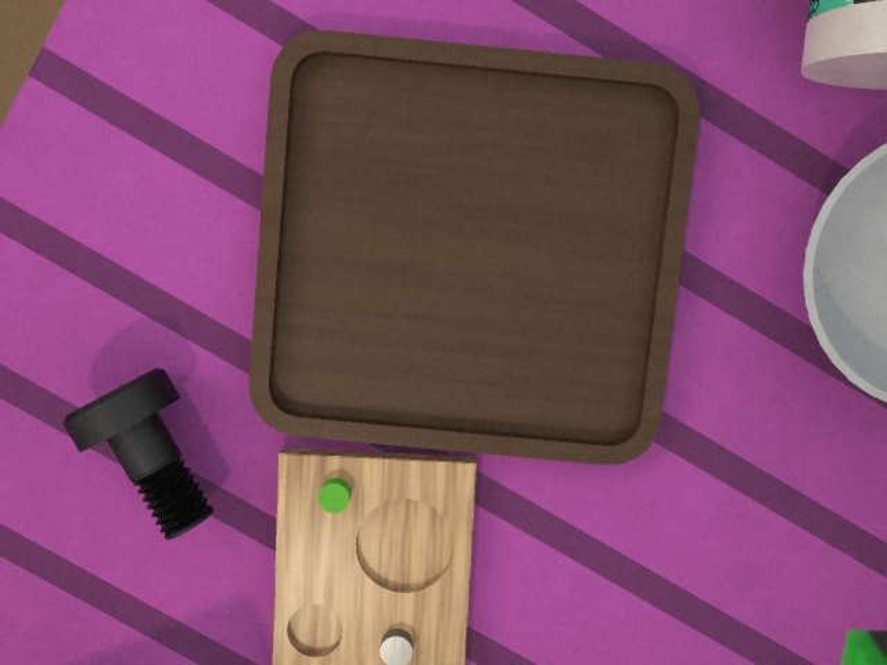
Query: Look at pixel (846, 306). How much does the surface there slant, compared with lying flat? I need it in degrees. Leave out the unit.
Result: 18
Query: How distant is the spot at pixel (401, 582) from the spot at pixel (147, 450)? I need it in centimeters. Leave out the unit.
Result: 11
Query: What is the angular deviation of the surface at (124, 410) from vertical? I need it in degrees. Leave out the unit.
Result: 66
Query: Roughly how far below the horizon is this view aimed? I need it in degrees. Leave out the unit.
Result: 83
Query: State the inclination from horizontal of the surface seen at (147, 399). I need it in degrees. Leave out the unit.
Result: 50
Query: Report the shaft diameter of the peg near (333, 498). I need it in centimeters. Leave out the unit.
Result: 1
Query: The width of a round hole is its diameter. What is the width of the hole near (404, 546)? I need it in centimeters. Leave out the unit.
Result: 4
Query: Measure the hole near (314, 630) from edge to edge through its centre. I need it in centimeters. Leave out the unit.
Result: 2
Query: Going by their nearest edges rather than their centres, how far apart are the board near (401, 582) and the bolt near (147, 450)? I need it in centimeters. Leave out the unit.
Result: 2
